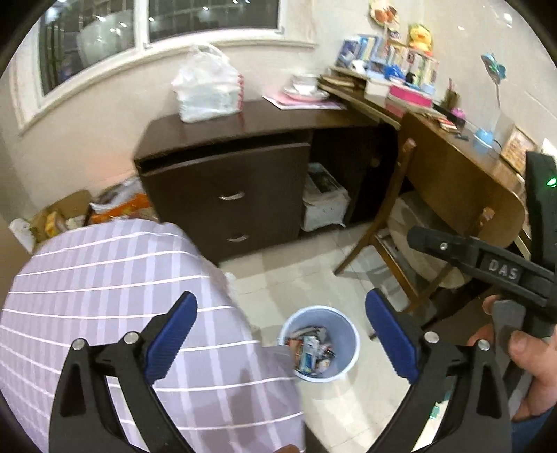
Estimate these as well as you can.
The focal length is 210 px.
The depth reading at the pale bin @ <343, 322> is 63 centimeters.
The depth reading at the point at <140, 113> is 70 centimeters.
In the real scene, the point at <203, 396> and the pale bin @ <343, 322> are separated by 59 centimeters, point to point.
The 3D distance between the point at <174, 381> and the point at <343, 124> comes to 83 centimeters.
